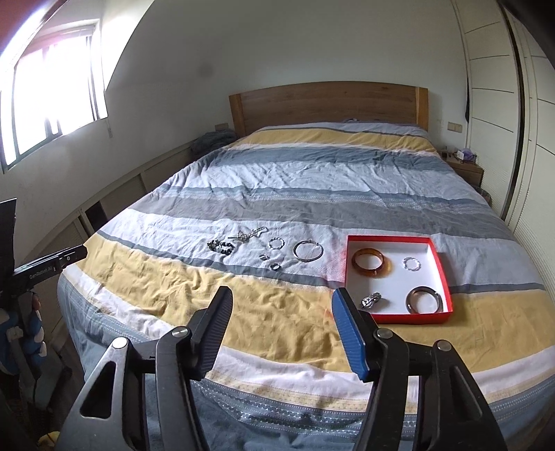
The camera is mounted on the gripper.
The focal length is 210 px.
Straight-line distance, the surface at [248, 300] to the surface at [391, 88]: 1.94 meters.
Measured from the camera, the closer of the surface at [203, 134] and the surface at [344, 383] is the surface at [344, 383].
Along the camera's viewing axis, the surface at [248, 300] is 0.40 meters out.
